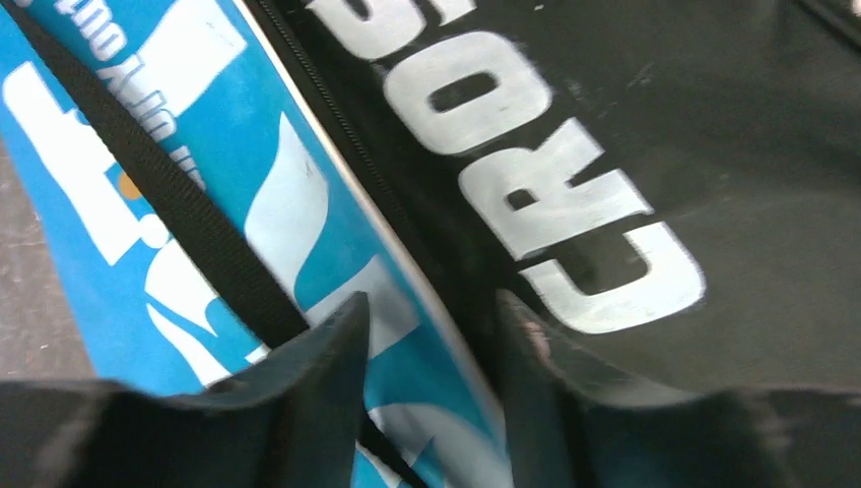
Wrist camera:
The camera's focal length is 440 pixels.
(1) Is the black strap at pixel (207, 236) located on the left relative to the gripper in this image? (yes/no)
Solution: Yes.
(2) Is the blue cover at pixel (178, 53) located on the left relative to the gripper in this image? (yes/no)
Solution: Yes.
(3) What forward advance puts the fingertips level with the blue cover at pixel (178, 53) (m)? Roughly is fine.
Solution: 0.08
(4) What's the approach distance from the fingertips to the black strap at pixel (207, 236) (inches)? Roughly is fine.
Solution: 1
